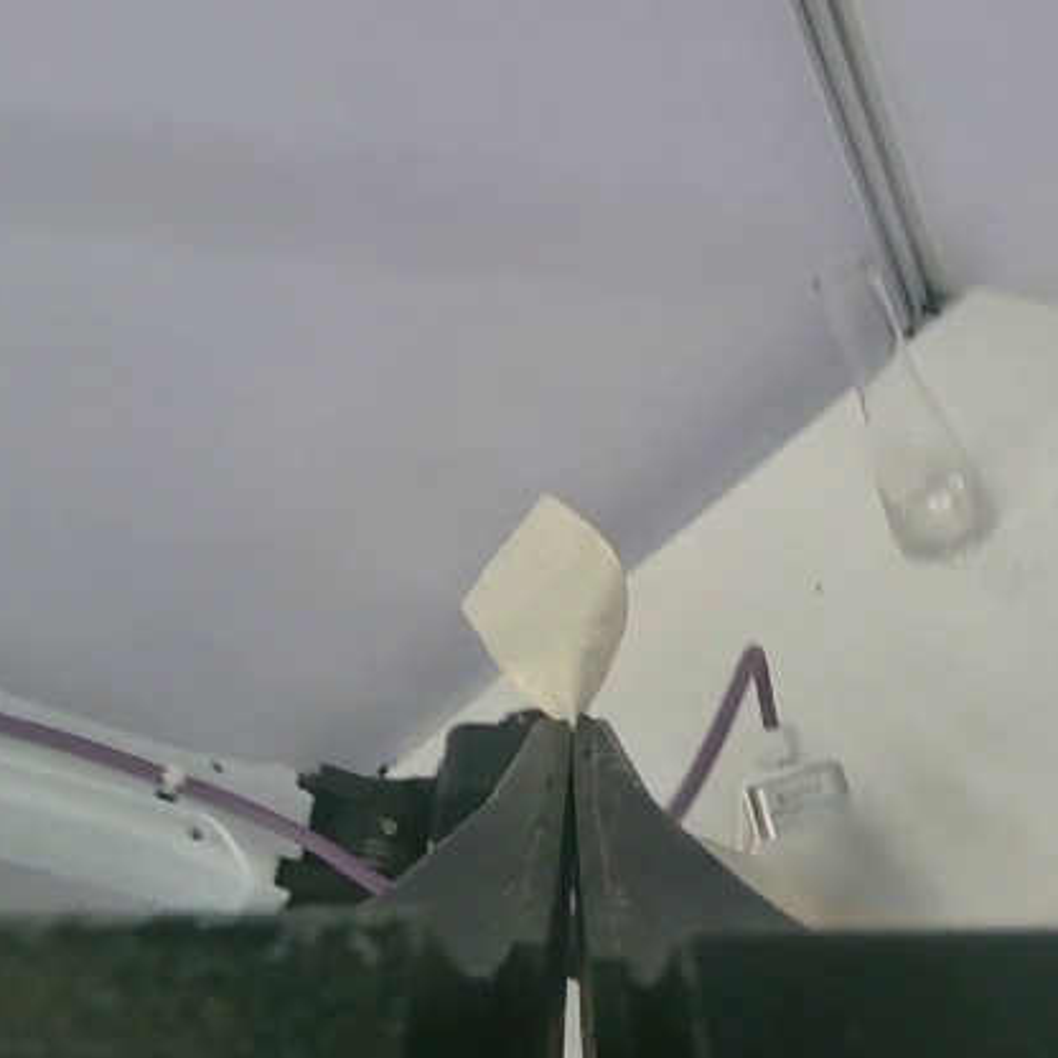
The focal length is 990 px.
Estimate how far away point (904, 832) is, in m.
0.550
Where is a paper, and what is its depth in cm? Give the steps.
Position in the image: (548, 604)
Endpoints: (506, 676), (609, 547)
Apparent size = √((609 - 506)² + (676 - 547)²) = 165 px
True size ≈ 2.6 cm
Distance from the camera = focal length × true size / apparent size = 990 × 2.6 / 165 = 15.6 cm
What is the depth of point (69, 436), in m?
0.679
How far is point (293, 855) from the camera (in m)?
0.392
